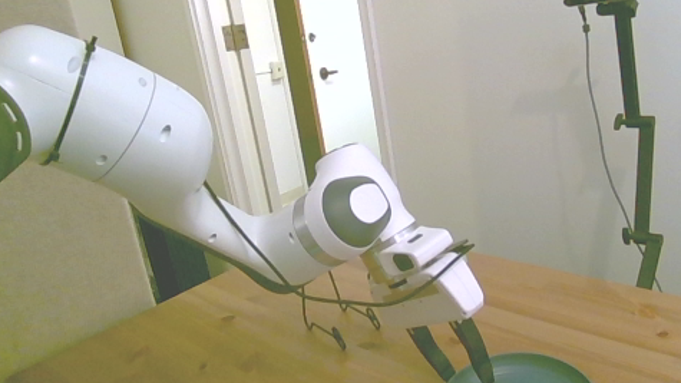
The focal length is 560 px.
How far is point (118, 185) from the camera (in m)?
0.48
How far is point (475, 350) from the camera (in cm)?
69.1
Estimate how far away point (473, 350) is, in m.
0.69
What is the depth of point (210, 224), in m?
0.61
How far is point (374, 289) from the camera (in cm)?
79.0
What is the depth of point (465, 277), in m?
0.67
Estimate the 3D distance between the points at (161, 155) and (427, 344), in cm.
45.2
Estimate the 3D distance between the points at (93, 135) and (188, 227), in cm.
16.8
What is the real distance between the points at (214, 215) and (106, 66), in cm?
21.6
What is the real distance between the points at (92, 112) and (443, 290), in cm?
41.3
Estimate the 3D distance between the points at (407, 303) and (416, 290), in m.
0.03
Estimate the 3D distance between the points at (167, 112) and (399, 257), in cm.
32.1
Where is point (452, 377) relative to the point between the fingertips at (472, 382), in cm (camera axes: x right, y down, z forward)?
-2.4, 0.7, 3.2
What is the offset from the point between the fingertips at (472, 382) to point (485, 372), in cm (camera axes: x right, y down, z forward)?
1.1, -3.0, -4.4
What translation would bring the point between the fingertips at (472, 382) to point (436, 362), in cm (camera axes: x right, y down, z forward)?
-4.6, -1.6, 2.8
